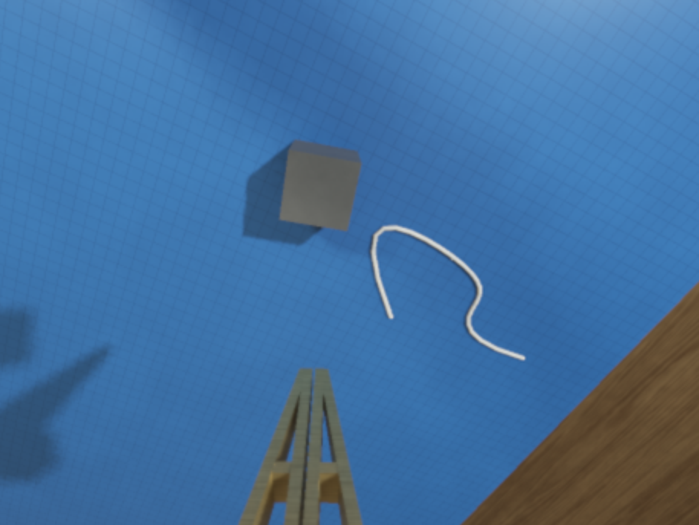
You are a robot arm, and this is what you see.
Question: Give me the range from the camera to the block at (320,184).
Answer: 26.5 centimeters.

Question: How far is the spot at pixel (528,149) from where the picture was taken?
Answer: 31.0 centimeters.

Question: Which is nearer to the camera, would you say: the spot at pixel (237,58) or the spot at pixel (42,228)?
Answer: The spot at pixel (237,58).

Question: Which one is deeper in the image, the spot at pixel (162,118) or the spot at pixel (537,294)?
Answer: The spot at pixel (537,294).

